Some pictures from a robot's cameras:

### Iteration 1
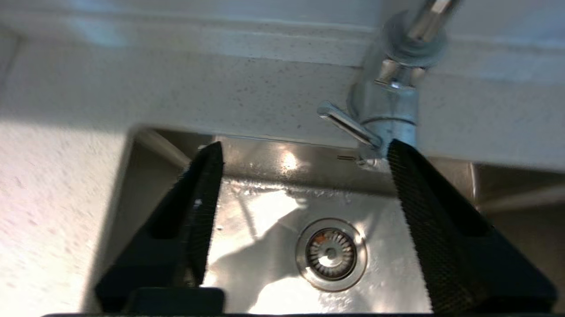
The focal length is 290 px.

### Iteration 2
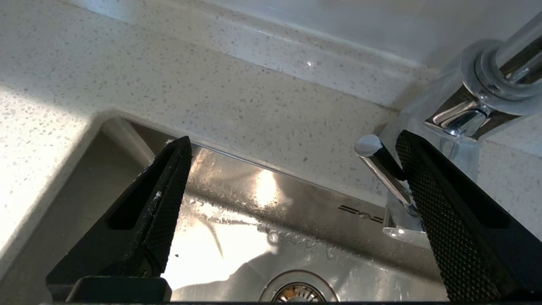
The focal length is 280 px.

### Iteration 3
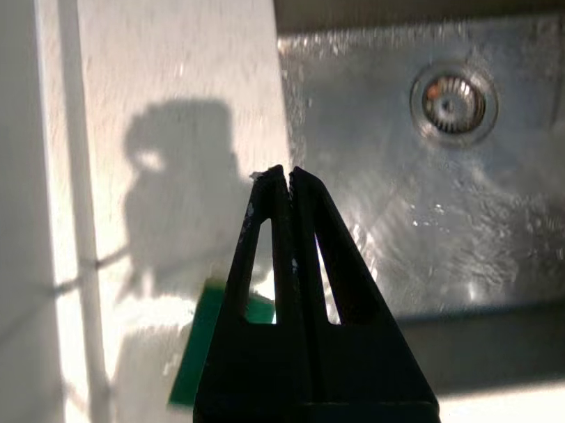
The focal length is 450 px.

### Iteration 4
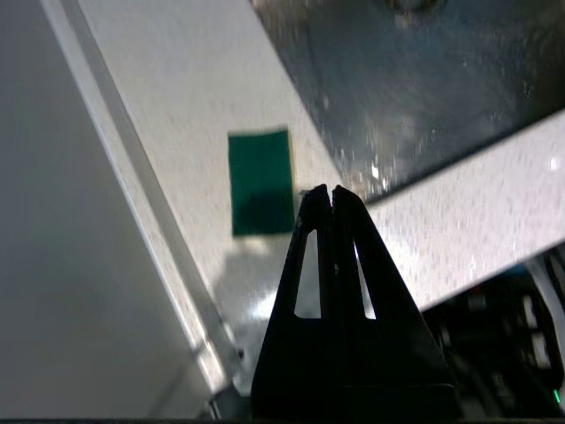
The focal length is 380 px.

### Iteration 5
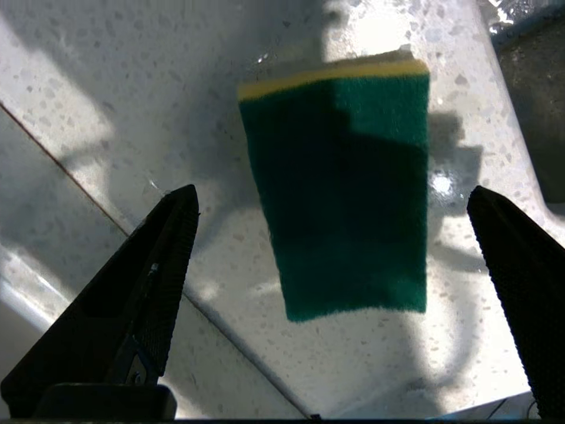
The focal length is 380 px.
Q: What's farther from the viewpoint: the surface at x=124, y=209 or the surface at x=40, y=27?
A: the surface at x=124, y=209
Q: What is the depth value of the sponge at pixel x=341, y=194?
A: 12.9 cm
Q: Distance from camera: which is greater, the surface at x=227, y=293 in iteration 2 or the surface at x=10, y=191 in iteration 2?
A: the surface at x=227, y=293 in iteration 2
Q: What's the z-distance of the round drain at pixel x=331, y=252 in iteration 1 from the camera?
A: 50.6 cm
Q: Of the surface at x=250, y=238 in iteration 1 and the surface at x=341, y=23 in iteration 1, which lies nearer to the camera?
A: the surface at x=341, y=23 in iteration 1
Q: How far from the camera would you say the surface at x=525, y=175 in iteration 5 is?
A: 13.7 cm
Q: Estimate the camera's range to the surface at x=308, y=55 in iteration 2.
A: 25.9 cm
